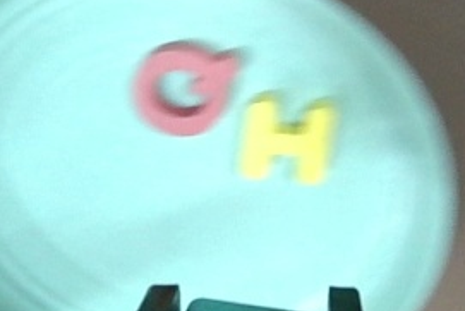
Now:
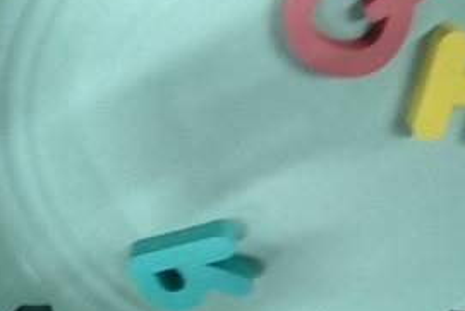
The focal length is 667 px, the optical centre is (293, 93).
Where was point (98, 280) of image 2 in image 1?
[31, 283]
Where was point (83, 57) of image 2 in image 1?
[1, 124]
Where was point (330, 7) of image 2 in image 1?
[170, 85]
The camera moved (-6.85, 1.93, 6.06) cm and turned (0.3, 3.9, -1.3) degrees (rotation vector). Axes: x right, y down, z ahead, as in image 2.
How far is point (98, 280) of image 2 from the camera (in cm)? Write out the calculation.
Match in image 1: (31, 283)
Lens distortion: small
Without the rotation = (31, 283) rotated by (-0.3, -3.9, 1.3) degrees = (-28, 286)
Disparity in x = -28 - 98 = -126 px
Pixels from centre = -28 - 293 = -321 px
Depth = (focal length * move right - pixels from centre * move ahead) / disparity = (667 * (-6.85) - (-321) * 6.06) / (-126) = (-4568.95 - (-1945.26)) / (-126) = -2623.69 / (-126) = 20.8 cm
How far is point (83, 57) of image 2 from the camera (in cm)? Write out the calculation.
Match in image 1: (1, 124)
Lens distortion: small
Without the rotation = (1, 124) rotated by (-0.3, -3.9, 1.3) degrees = (-56, 121)
Disparity in x = -56 - 83 = -139 px
Pixels from centre = -56 - 293 = -349 px
Depth = (focal length * move right - pixels from centre * move ahead) / disparity = (667 * (-6.85) - (-349) * 6.06) / (-139) = (-4568.95 - (-2114.94)) / (-139) = -2454.01 / (-139) = 17.7 cm
